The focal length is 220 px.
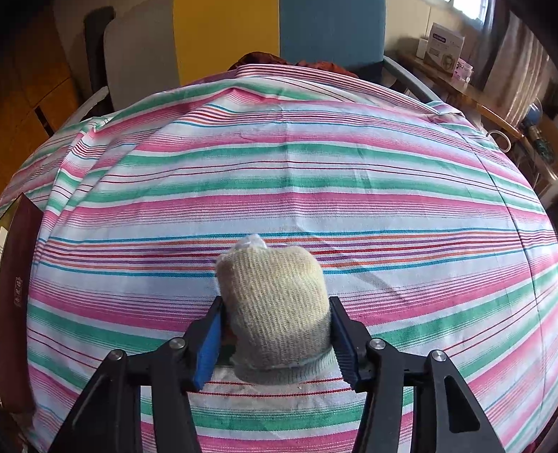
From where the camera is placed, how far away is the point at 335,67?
0.476 metres

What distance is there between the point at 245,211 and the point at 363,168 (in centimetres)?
12.3

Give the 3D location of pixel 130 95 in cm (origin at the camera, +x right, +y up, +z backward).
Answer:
(-63.7, 59.0, -66.1)

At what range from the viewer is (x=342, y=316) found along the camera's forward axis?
0.096 m

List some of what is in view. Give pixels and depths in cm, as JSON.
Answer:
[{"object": "bedspread", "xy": [277, 172], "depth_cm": 19.7}, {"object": "beige knitted bandage roll", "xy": [274, 300], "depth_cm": 9.6}]

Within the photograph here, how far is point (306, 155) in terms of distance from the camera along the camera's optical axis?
0.210 metres

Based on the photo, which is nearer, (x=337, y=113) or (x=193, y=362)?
(x=193, y=362)

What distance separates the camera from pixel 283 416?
93 mm

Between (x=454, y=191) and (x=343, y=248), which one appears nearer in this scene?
(x=343, y=248)

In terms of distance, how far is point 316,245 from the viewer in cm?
15.8

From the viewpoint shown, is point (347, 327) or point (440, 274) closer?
point (347, 327)

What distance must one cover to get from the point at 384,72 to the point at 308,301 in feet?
2.908

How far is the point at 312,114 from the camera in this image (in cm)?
25.5

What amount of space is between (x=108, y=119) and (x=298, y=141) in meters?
0.372

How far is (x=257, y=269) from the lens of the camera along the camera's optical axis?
0.335 ft

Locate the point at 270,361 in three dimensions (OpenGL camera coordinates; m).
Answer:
(-0.004, -0.061, -0.086)

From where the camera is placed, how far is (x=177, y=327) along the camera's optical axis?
0.403ft

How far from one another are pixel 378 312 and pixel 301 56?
807mm
